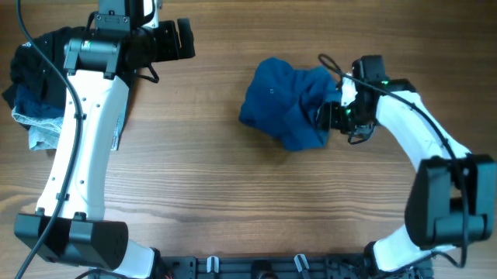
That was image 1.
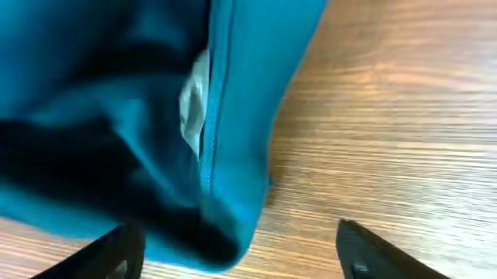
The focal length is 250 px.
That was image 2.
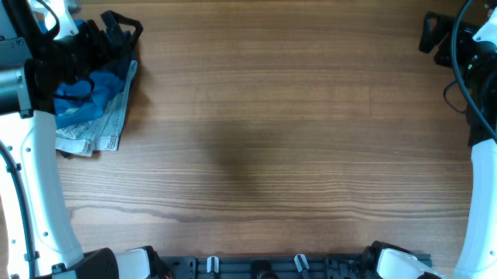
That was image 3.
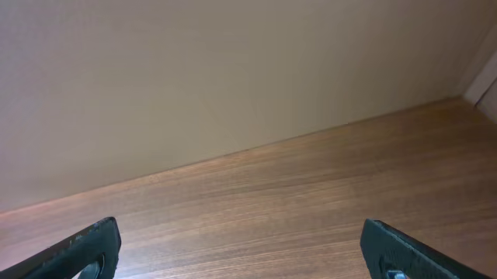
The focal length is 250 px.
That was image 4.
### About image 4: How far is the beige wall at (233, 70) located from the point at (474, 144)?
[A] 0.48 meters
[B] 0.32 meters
[A]

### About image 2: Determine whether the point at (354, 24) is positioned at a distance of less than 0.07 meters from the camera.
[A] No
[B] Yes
[A]

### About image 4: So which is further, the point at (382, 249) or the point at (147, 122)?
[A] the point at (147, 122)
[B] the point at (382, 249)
[A]

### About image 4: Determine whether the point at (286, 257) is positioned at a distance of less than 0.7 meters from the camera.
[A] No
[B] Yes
[B]

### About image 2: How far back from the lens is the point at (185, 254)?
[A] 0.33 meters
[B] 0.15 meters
[B]

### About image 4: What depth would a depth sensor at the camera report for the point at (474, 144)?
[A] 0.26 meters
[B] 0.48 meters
[B]

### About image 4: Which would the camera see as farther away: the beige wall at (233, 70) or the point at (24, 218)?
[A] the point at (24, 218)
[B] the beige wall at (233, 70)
[A]

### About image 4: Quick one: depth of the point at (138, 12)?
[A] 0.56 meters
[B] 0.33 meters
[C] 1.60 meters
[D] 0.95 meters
[B]

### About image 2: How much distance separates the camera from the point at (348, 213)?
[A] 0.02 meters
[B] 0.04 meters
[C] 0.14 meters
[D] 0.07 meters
[C]

